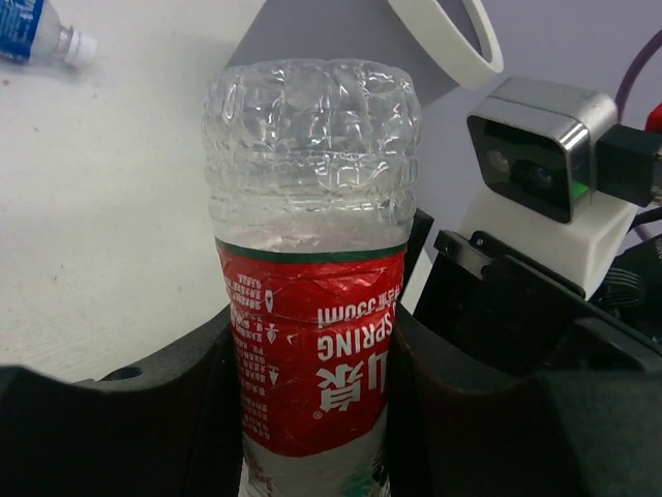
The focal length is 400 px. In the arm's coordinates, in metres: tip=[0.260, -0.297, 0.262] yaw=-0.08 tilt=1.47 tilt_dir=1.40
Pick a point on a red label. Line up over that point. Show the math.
Red label: at (313, 315)
Where the gripper would land: (105, 422)
Error right in the image ≈ -0.035 m (measured in the arm's xy plane; from this camera angle, the point appears right of the landing spot)
Error up in the image ≈ -0.025 m (measured in the arm's xy plane; from this camera angle, the point appears above the landing spot)
Image right, in the arm's axes = (cos(yaw), sin(yaw)) = (cos(-0.08), sin(-0.08)) = (0.997, -0.080)
Image up, in the arm's axes = (-sin(yaw), cos(yaw)) = (0.080, 0.997)
Move = error right × image right + error up × image up = -0.035 × (0.997, -0.080) + (-0.025) × (0.080, 0.997) = (-0.037, -0.022) m
Goal = tip + move = (0.260, -0.297) + (-0.037, -0.022) = (0.223, -0.319) m
Distance to move = √((-0.037)² + (-0.022)²) = 0.043 m
Lined up before the move (within 0.02 m)? 0.043 ≥ 0.02, so no
